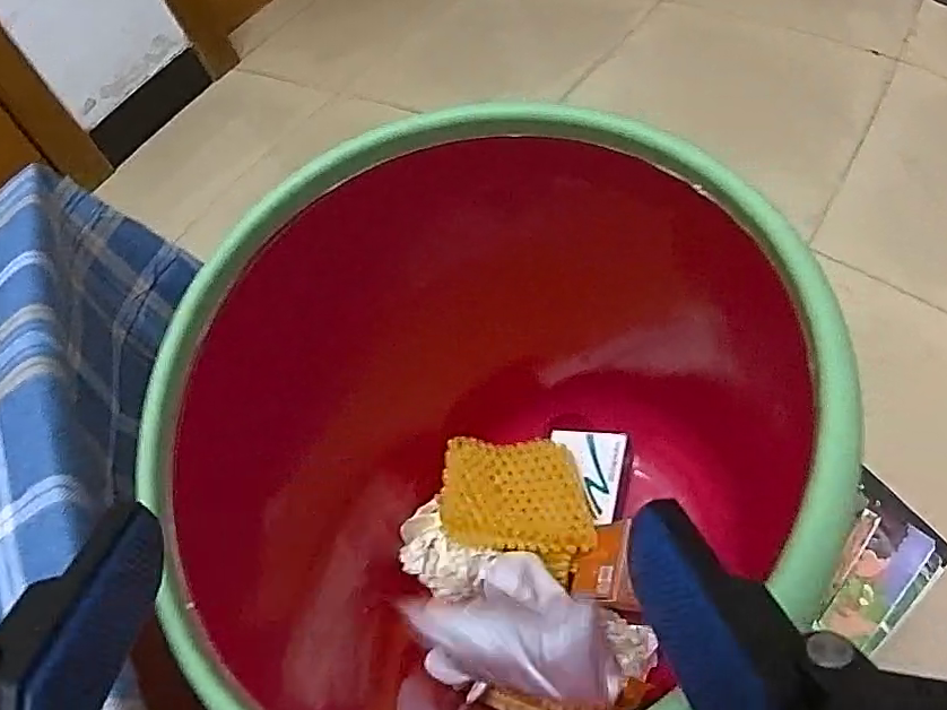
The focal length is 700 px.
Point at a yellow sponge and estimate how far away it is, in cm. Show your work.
Position in the image: (510, 490)
Endpoints: (443, 469), (594, 526)
Size in the image = √((594 − 443)² + (526 − 469)²) = 161 px
Real size ≈ 9.0 cm
Distance from the camera = focal length × real size / size in the image = 700 × 9.0 / 161 = 39.1 cm
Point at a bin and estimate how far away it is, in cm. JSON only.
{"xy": [832, 354], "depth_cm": 15.0}
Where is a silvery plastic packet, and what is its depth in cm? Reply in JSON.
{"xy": [527, 637], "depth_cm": 30.3}
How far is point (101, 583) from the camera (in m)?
0.09
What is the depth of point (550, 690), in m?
0.29
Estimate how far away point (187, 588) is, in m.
0.22
